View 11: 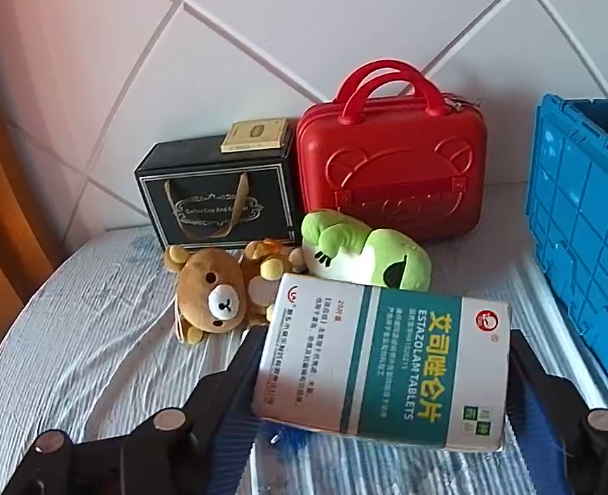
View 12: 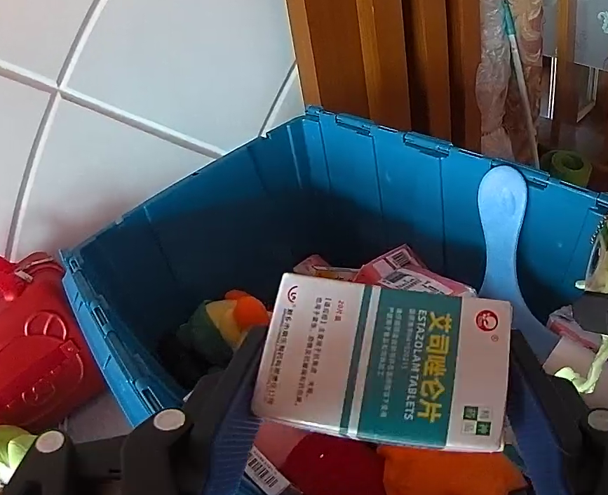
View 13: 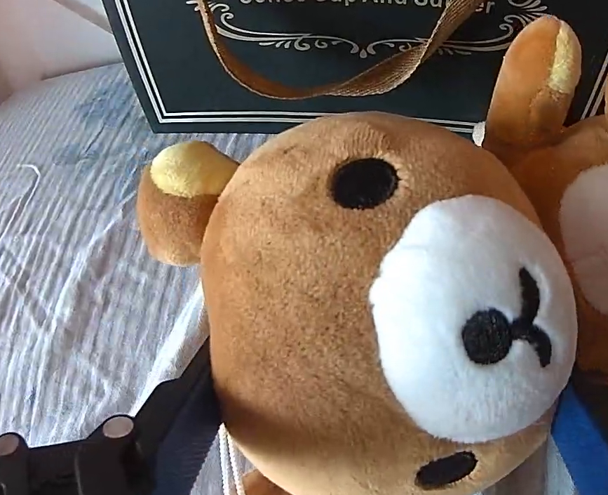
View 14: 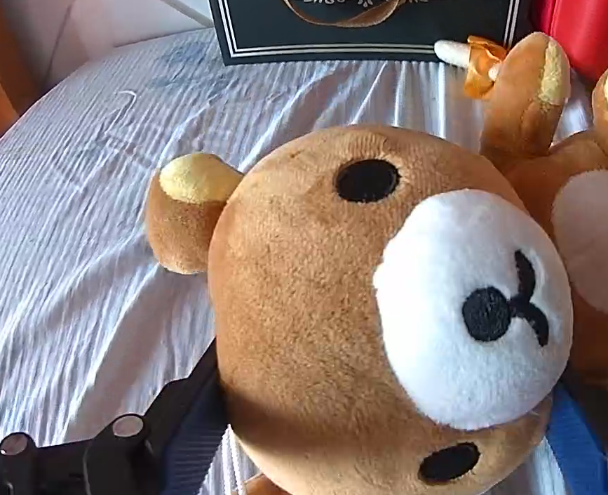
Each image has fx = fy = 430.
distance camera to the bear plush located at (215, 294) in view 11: 22.6 in
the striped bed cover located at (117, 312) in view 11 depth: 27.9 in
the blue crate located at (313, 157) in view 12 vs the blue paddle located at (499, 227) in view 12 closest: The blue paddle
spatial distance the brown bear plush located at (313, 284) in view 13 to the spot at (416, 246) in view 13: 0.8 in
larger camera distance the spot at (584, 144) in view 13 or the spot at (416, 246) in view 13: The spot at (584, 144) in view 13
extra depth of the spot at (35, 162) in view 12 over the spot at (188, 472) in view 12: 21.3 in
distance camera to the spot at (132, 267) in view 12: 20.5 in
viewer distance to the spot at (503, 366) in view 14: 2.7 in
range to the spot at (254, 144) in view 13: 9.6 in
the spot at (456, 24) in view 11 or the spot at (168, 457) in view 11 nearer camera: The spot at (168, 457) in view 11
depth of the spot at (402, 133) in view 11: 23.5 in
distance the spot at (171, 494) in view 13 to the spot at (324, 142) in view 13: 3.2 in
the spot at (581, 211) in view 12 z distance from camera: 13.6 in
